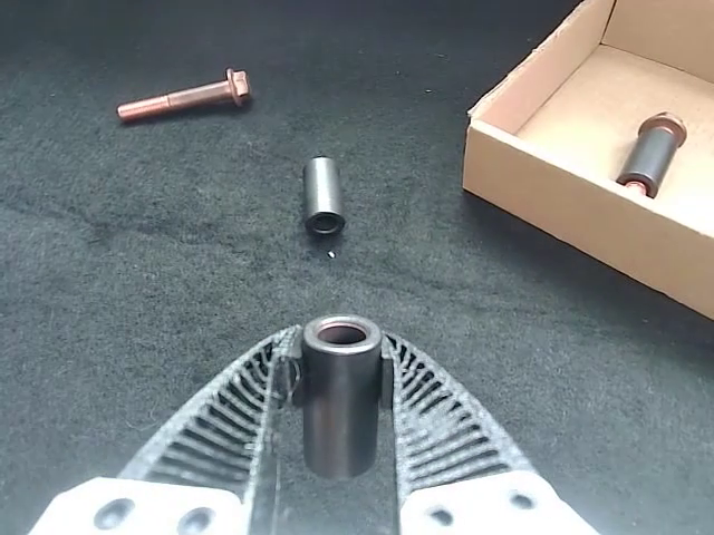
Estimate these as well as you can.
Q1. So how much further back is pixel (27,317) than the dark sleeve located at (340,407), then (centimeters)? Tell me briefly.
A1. Approximately 11.0 centimeters.

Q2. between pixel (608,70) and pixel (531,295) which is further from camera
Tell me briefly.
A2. pixel (608,70)

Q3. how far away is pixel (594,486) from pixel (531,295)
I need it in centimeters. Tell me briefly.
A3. ~7.7 centimeters

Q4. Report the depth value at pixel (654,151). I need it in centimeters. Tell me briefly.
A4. It's about 23.2 centimeters away.

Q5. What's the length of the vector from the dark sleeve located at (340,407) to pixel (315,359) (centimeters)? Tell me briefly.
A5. It's about 1.4 centimeters.

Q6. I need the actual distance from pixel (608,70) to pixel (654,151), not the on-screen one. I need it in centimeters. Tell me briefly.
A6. Just about 8.1 centimeters.

